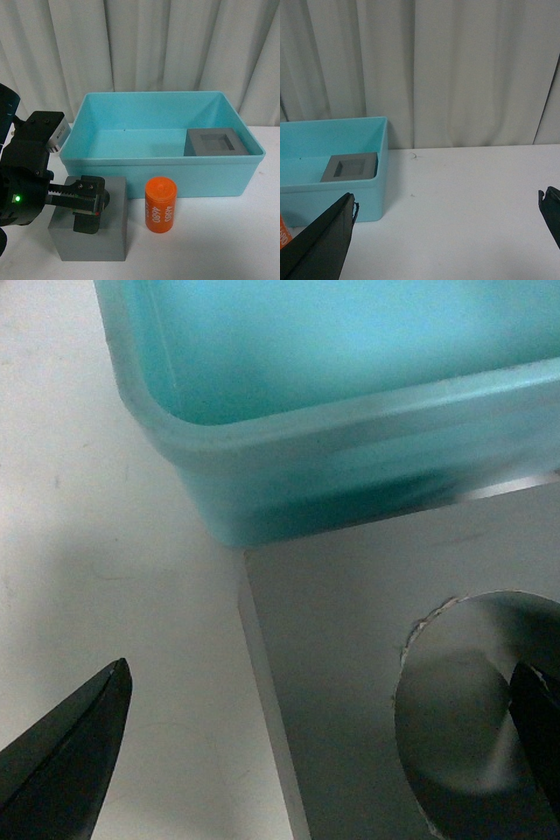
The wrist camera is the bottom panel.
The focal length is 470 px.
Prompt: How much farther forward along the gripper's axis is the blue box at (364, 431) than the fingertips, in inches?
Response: 0.3 in

